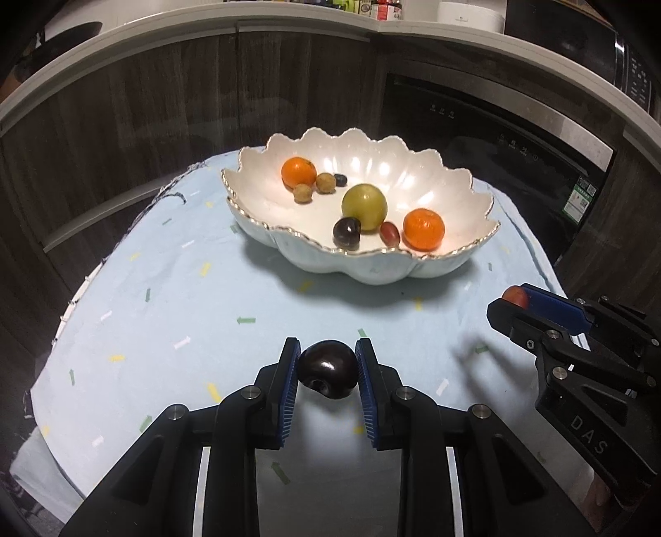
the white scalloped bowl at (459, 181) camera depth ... 27 cm
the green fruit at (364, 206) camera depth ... 24 cm
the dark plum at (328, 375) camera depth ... 10 cm
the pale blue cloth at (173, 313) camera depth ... 18 cm
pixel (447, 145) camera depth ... 49 cm
